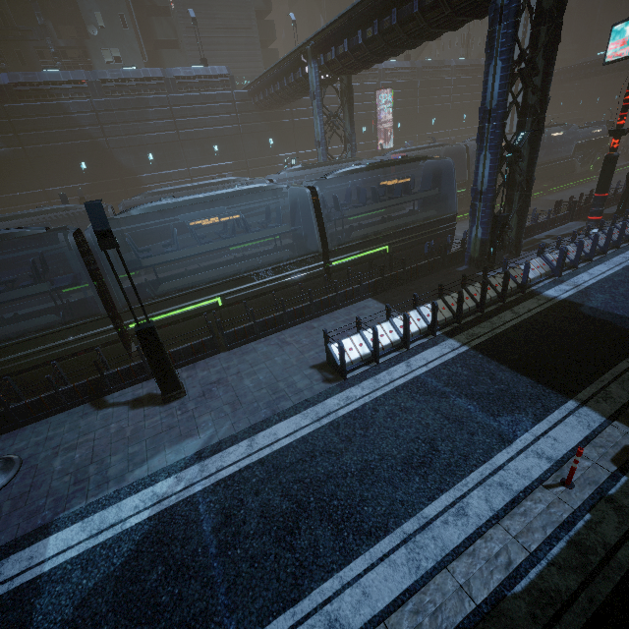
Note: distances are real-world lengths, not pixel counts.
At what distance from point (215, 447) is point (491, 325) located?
9.46 meters

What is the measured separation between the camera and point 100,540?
6.05 m

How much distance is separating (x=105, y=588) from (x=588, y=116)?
284 feet

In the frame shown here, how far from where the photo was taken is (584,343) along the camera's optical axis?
932 cm

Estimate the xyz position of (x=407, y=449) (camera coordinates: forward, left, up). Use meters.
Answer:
(6.94, -2.05, -2.98)

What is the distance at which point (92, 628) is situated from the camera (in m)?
4.88

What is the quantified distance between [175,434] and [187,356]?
3.27 meters

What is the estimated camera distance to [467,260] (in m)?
15.4

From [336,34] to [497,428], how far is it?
2150 centimetres

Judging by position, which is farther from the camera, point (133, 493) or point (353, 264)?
point (353, 264)

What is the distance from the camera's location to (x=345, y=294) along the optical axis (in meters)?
13.2

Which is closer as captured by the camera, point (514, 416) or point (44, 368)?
point (514, 416)

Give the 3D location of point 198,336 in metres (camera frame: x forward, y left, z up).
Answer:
(12.48, 4.62, -0.88)

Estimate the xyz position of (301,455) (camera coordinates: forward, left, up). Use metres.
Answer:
(7.15, 0.30, -3.21)

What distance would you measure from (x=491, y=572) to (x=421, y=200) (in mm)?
17530

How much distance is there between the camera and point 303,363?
33.6 ft

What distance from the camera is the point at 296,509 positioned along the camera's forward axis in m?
6.09

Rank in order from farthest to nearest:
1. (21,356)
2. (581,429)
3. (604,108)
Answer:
(604,108) → (21,356) → (581,429)

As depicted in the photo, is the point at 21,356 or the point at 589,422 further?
the point at 21,356

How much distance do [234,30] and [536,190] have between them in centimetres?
3894

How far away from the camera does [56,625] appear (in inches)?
195

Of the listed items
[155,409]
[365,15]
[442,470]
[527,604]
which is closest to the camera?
[527,604]

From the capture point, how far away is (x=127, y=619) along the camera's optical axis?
4.92 m
